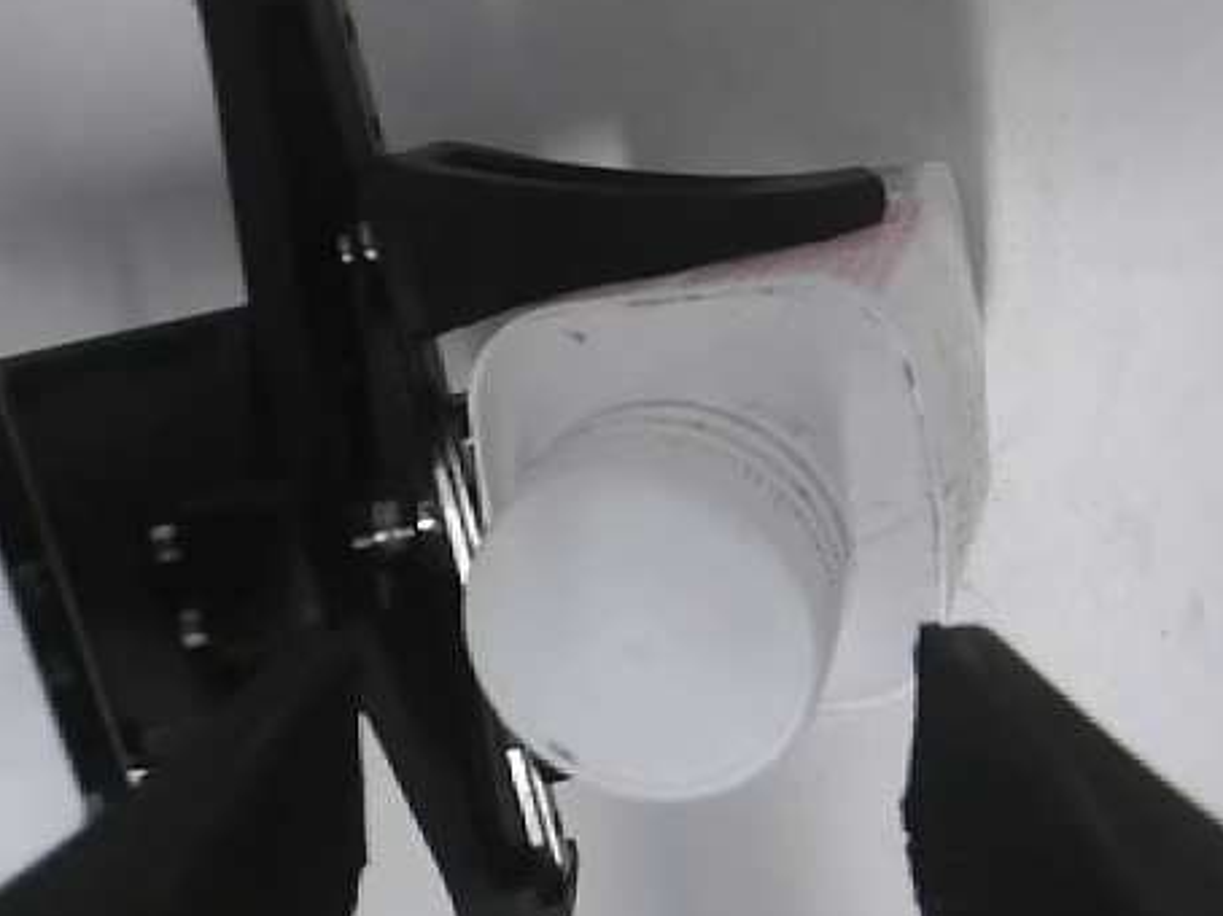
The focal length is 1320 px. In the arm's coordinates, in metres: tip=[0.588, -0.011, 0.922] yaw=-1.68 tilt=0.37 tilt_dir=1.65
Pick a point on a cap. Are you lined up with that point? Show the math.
Cap: pixel (639, 620)
Where the gripper would land: (707, 600)
Error right in the picture: about -0.008 m
Error up in the picture: about -0.004 m
Picture right, in the arm's axes = (cos(yaw), sin(yaw)) = (cos(-1.68), sin(-1.68)) = (-0.109, -0.994)
Picture up, in the arm's axes = (-sin(yaw), cos(yaw)) = (0.994, -0.109)
Move = error right * picture right + error up * picture up = -0.008 * (-0.109, -0.994) + (-0.004) * (0.994, -0.109) = (-0.003, 0.008) m
Goal = tip + move = (0.588, -0.011) + (-0.003, 0.008) = (0.585, -0.003) m
Length of the move = sqrt((-0.003)^2 + 0.008^2) = 0.009 m
Lined up (within 0.02 m)? 0.009 < 0.02, so yes
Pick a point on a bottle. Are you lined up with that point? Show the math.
Bottle: pixel (871, 408)
Where the gripper would land: (707, 600)
Error right in the picture: about 0.010 m
Error up in the picture: about 0.009 m
Picture right, in the arm's axes = (cos(yaw), sin(yaw)) = (cos(-1.68), sin(-1.68)) = (-0.109, -0.994)
Picture up, in the arm's axes = (-sin(yaw), cos(yaw)) = (0.994, -0.109)
Move = error right * picture right + error up * picture up = 0.010 * (-0.109, -0.994) + 0.009 * (0.994, -0.109) = (0.008, -0.011) m
Goal = tip + move = (0.588, -0.011) + (0.008, -0.011) = (0.596, -0.022) m
Length of the move = sqrt(0.008^2 + (-0.011)^2) = 0.014 m
Lined up (within 0.02 m)? 0.014 < 0.02, so yes
